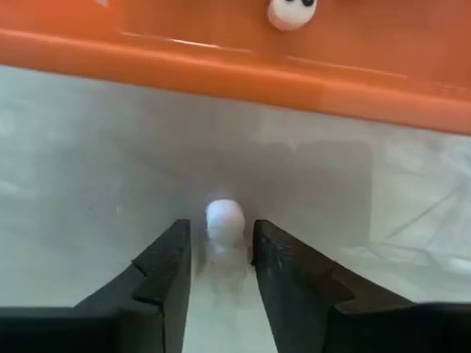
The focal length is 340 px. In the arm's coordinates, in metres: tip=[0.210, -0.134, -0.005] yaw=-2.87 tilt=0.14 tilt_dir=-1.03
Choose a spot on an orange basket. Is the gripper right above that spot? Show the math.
Orange basket: at (179, 61)
Where the gripper would land: (230, 239)
Gap right in the picture ~ -0.011 m
Gap up in the picture ~ 0.048 m
Picture right, in the arm's axes = (cos(yaw), sin(yaw)) = (cos(-2.87), sin(-2.87)) = (-0.963, -0.268)
Picture up, in the arm's axes = (-sin(yaw), cos(yaw)) = (0.268, -0.963)
Move = gap right * picture right + gap up * picture up = -0.011 * (-0.963, -0.268) + 0.048 * (0.268, -0.963) = (0.023, -0.043) m
New position = tip + move = (0.210, -0.134) + (0.023, -0.043) = (0.233, -0.177) m
Distance to move = sqrt(0.023**2 + (-0.043)**2) = 0.049 m
Lined up (within 0.02 m)? 0.049 >= 0.02, so no
